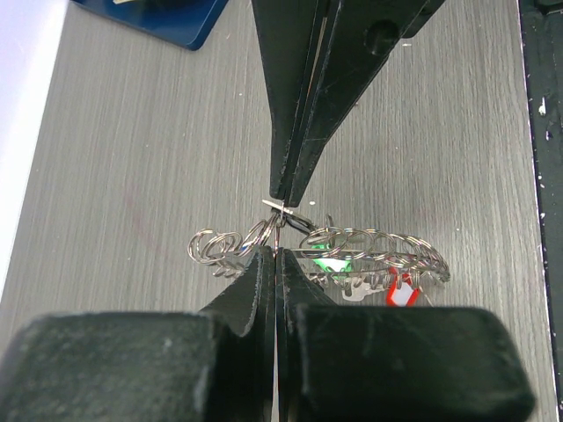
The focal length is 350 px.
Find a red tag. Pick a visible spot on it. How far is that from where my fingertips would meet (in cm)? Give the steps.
Where the fingertips would meet: pixel (274, 255), depth: about 14.9 cm
Red tag: pixel (403, 296), depth: about 28.8 cm
Ahead = object depth - fingertip depth = 28.8 - 14.9 = 13.9 cm
Right of the fingertips: about 10.5 cm
Down from the fingertips: about 5.2 cm
Straight-line distance = sqrt(ahead^2 + right^2 + down^2) = sqrt(13.9^2 + 10.5^2 + 5.2^2) = 18.2 cm
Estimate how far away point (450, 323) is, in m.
0.03
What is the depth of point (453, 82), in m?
0.32
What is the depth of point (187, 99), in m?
0.46
